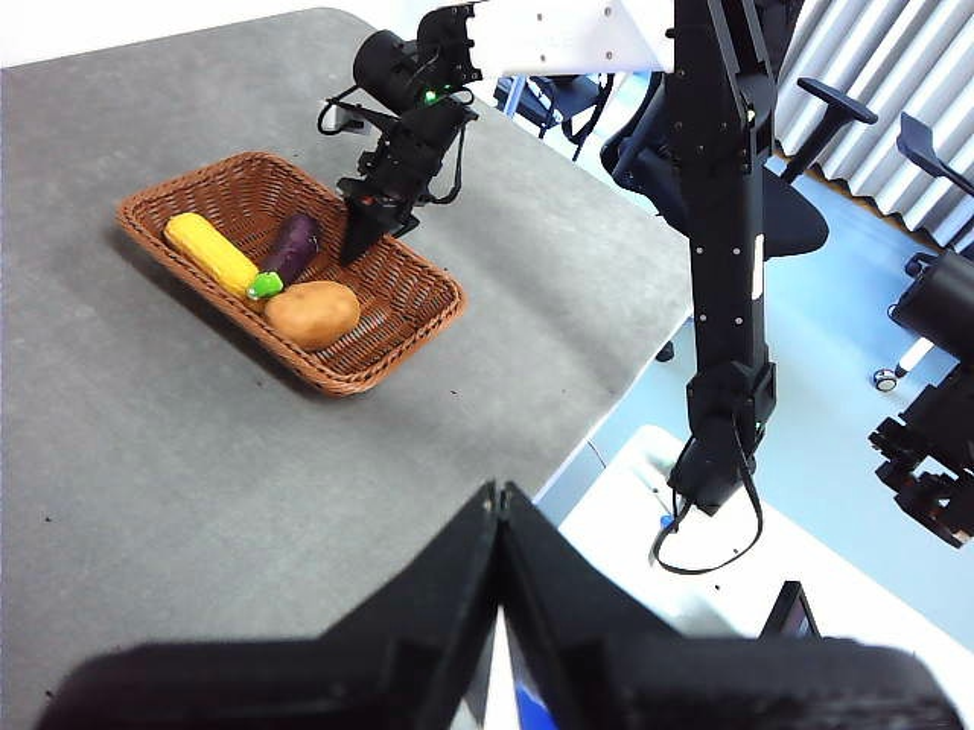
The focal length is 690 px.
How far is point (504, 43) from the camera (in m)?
0.509
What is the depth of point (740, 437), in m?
0.588
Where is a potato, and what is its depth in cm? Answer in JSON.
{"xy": [312, 312], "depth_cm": 62.0}
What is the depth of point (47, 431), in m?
0.527
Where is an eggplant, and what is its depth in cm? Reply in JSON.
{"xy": [296, 244], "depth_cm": 68.3}
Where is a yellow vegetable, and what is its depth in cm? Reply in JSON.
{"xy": [187, 231], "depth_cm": 63.7}
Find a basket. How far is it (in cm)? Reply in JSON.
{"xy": [245, 193], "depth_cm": 72.9}
